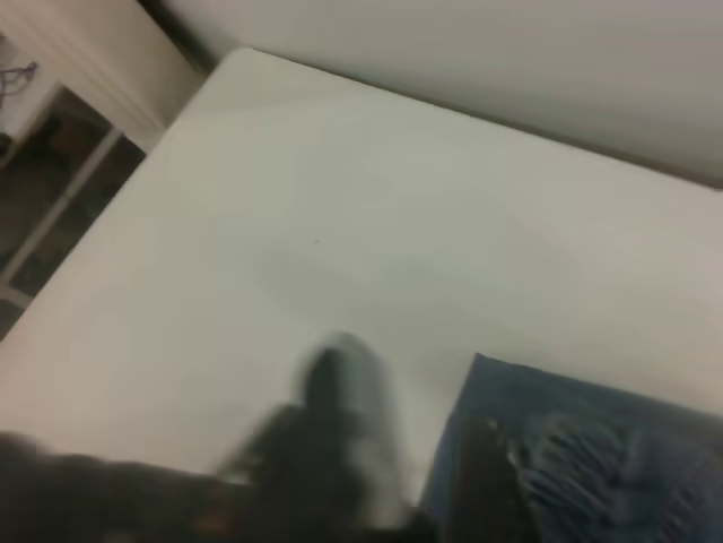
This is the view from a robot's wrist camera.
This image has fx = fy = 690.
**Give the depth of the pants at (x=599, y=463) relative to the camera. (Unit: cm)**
41.6 centimeters.

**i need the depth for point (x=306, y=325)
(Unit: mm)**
616 millimeters.

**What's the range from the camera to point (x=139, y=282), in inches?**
31.1 inches.

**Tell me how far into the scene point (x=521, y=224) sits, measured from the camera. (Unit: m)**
0.540 meters.

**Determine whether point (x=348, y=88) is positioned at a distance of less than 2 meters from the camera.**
Yes.

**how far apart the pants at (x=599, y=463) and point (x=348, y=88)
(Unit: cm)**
47.8 centimeters.

